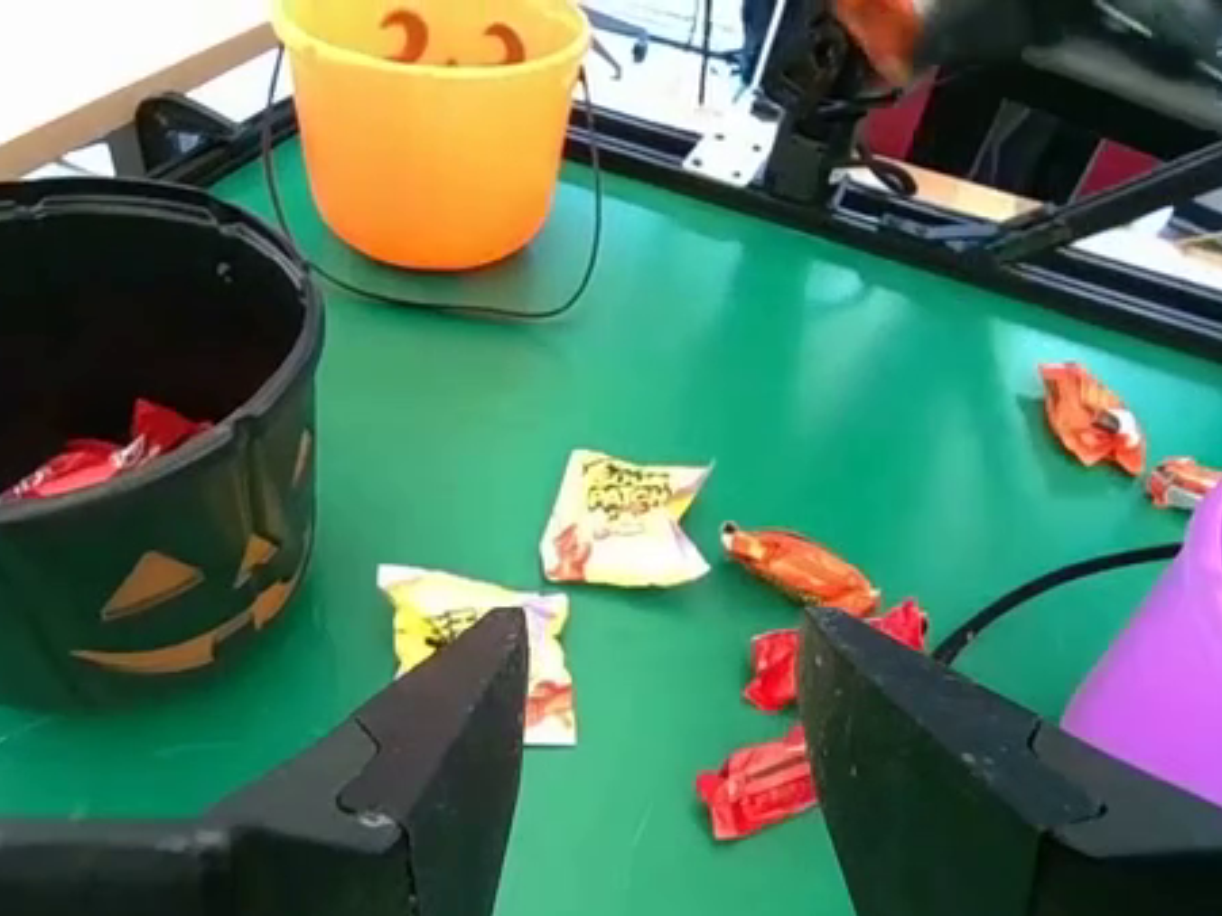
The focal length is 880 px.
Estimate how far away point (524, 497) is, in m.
0.421
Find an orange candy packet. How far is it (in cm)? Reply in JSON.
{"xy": [1096, 424], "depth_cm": 49.0}
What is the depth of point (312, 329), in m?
0.274
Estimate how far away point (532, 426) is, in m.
0.457
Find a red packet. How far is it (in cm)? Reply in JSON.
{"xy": [757, 789], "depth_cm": 31.8}
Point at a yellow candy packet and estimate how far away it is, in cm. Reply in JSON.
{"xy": [613, 543], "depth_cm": 38.9}
